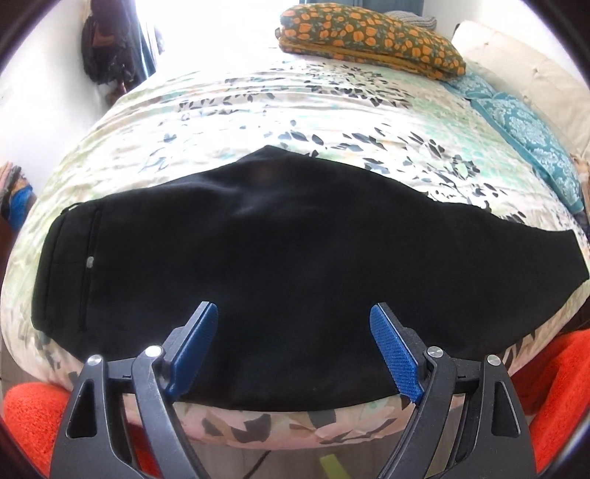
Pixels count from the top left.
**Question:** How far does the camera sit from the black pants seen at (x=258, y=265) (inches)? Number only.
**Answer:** 7.1

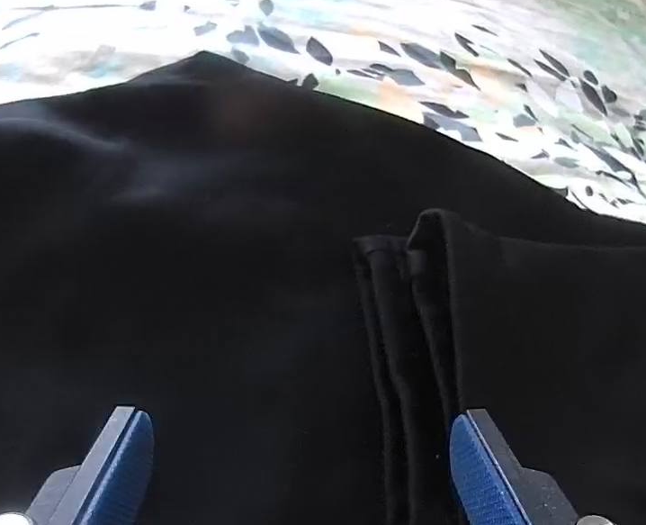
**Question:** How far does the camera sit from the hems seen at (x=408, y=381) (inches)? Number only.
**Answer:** 7.1

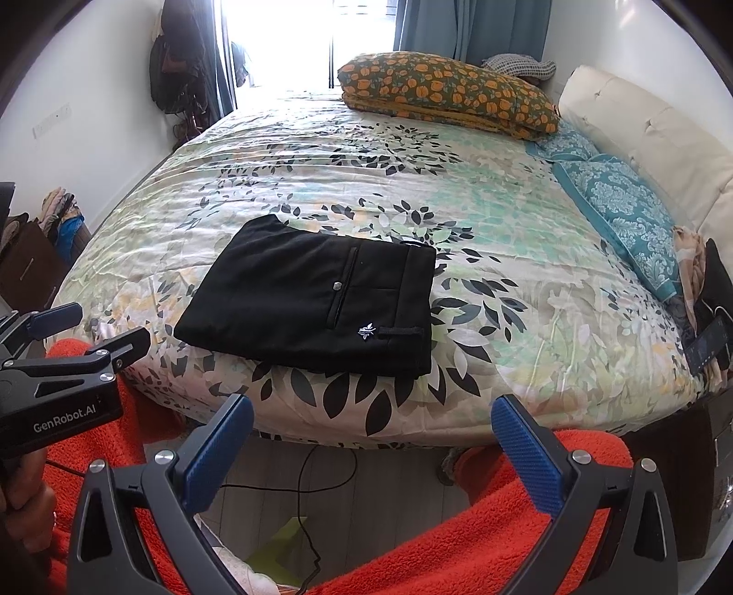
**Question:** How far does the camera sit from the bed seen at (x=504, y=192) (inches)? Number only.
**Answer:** 25.6

